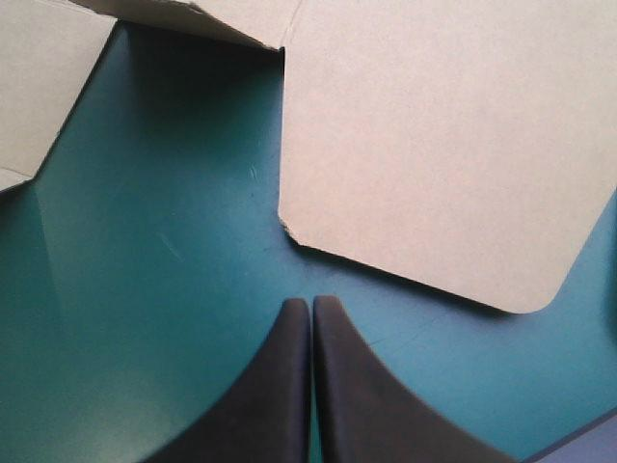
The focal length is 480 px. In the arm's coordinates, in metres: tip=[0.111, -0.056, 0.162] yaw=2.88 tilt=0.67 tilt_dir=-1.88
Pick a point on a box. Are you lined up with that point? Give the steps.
Box: pixel (434, 145)
Where the gripper would land if lowered straight down: (301, 345)
Gap right in the image: about 0.069 m
Gap up in the image: about 0.094 m
Image right, in the arm's axes = (cos(yaw), sin(yaw)) = (cos(2.88), sin(2.88)) = (-0.966, 0.259)
Image up, in the arm's axes = (-sin(yaw), cos(yaw)) = (-0.259, -0.966)
Move = gap right * image right + gap up * image up = 0.069 * (-0.966, 0.259) + 0.094 * (-0.259, -0.966) = (-0.091, -0.073) m
Goal = tip + move = (0.111, -0.056) + (-0.091, -0.073) = (0.020, -0.129) m
Length of the move = sqrt((-0.091)^2 + (-0.073)^2) = 0.117 m
Lined up (within 0.02 m)? 0.117 >= 0.02, so no
